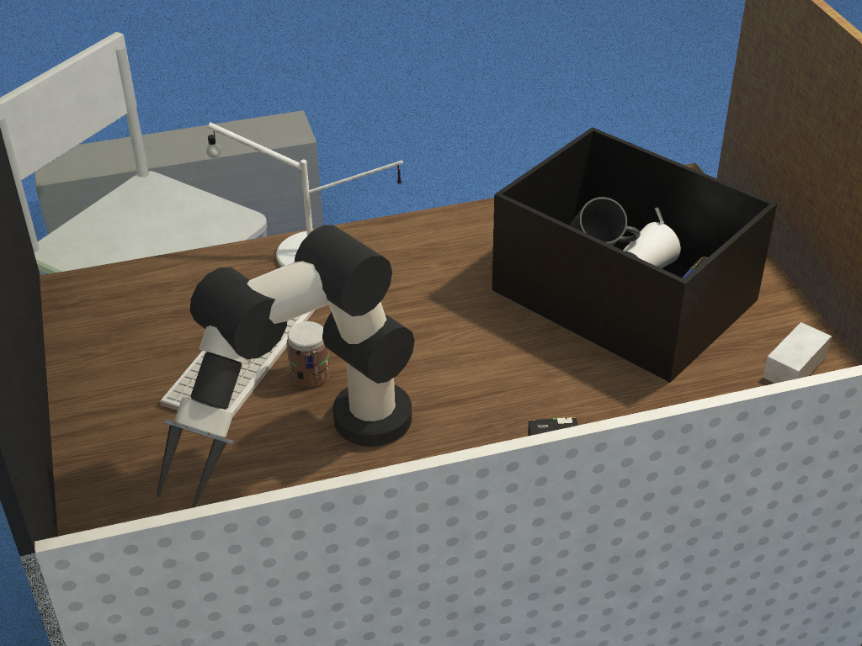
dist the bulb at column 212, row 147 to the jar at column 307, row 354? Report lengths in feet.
1.5 ft
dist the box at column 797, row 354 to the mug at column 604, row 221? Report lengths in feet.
1.4 ft
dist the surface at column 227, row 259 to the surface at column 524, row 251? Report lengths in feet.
2.0 ft
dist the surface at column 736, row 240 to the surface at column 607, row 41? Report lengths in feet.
9.0 ft
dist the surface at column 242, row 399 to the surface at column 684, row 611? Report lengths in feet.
2.8 ft
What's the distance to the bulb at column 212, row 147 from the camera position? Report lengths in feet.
7.6 ft
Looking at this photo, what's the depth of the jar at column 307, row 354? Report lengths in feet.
7.0 ft
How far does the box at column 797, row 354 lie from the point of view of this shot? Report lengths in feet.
7.1 ft
